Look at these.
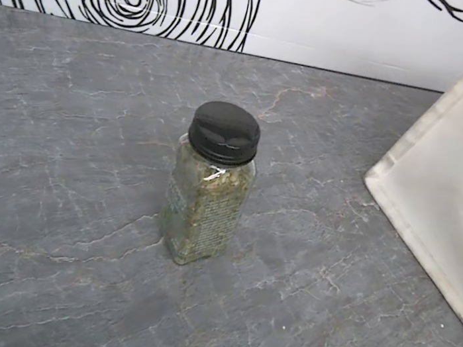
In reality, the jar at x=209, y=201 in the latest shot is 4.9 centimetres wide.
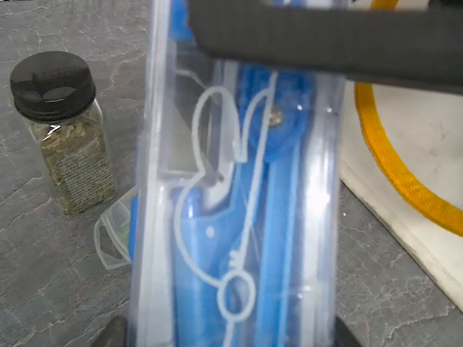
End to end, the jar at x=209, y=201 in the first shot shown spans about 10.7 centimetres.
